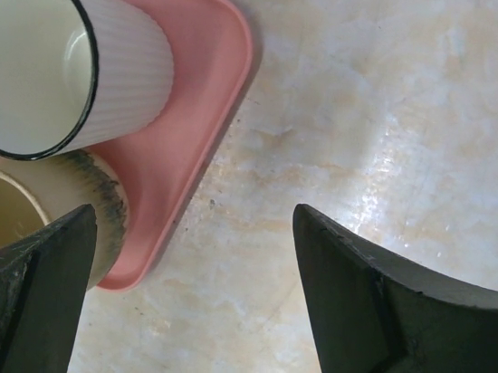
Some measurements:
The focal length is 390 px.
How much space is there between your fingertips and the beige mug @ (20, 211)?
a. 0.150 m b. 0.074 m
a. 0.150 m
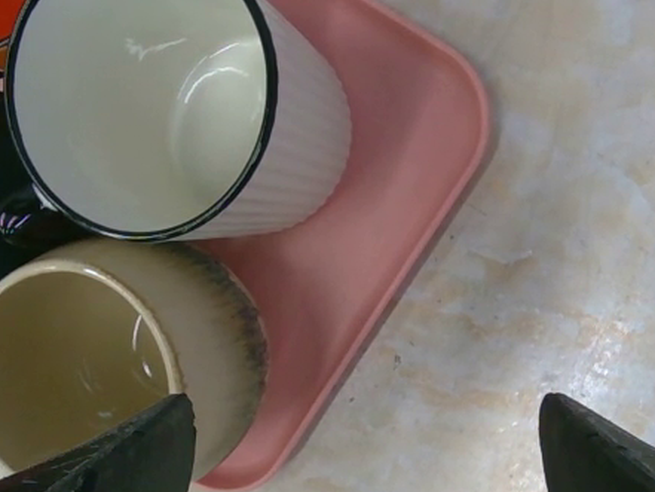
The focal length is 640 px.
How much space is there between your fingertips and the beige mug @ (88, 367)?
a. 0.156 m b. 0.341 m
a. 0.156 m
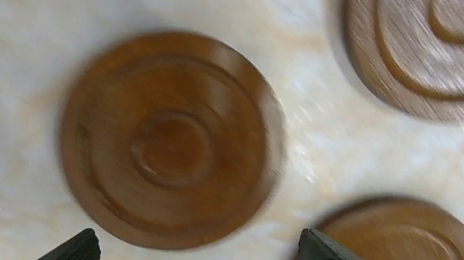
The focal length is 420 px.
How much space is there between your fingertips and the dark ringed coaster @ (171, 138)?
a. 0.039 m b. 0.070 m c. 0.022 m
b. 0.070 m
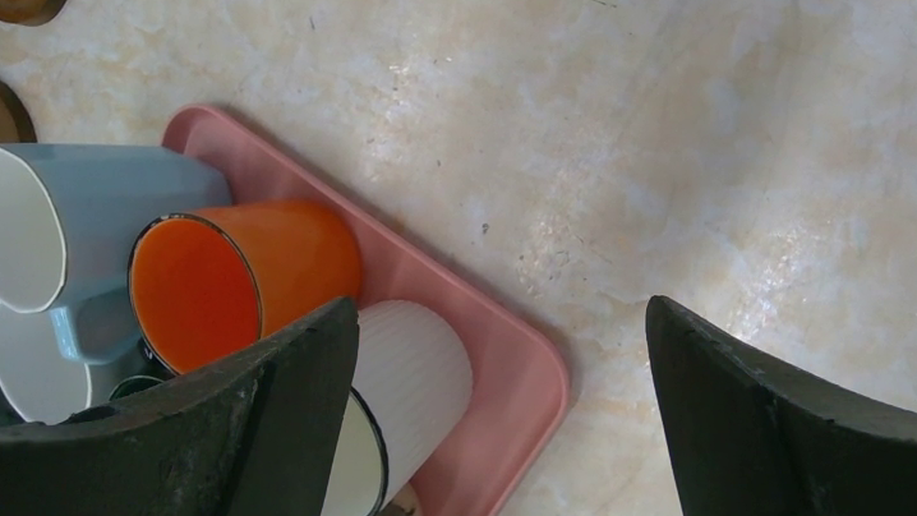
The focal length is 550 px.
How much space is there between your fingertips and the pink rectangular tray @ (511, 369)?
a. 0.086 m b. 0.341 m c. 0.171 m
c. 0.171 m
